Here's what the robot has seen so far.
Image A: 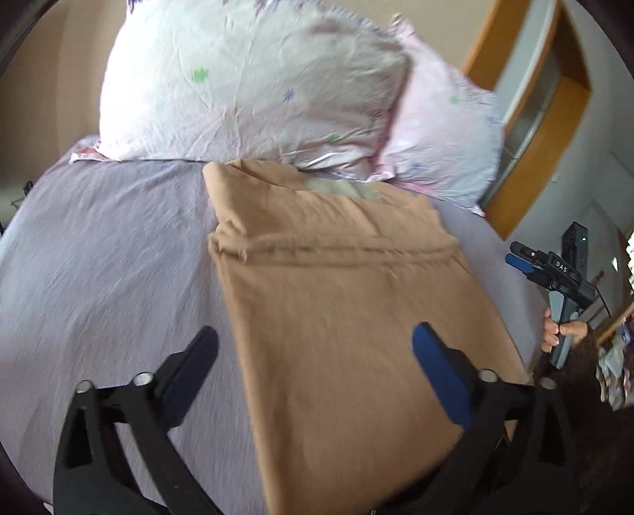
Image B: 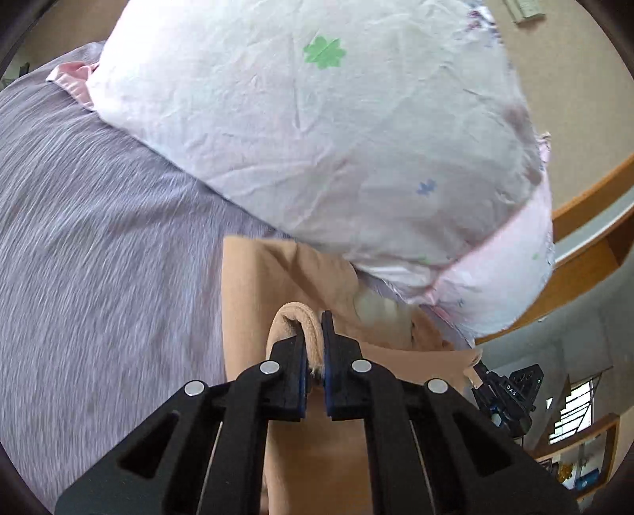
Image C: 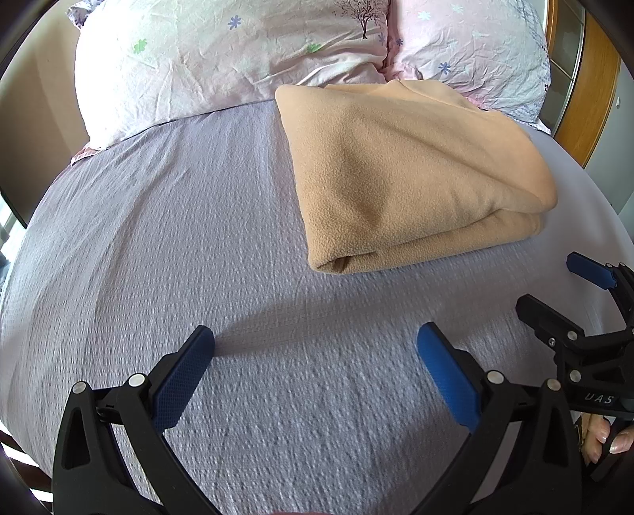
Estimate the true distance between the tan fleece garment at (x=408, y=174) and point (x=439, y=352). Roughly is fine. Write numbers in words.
Nine centimetres.
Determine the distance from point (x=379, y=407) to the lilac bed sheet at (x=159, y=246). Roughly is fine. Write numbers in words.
Seventeen centimetres.
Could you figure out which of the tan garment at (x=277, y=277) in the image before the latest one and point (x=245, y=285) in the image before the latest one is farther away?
The tan garment at (x=277, y=277) in the image before the latest one.
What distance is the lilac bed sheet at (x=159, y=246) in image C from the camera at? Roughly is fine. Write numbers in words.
Fifteen centimetres.
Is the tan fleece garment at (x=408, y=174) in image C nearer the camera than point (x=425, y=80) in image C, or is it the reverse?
The tan fleece garment at (x=408, y=174) in image C.
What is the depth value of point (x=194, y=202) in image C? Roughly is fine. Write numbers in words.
Seventeen centimetres.
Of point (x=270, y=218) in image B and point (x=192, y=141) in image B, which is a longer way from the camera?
Point (x=270, y=218) in image B.
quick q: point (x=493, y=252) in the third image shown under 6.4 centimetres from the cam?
No.
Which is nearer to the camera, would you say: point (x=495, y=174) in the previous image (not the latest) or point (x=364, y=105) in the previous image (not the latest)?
Point (x=364, y=105) in the previous image (not the latest).
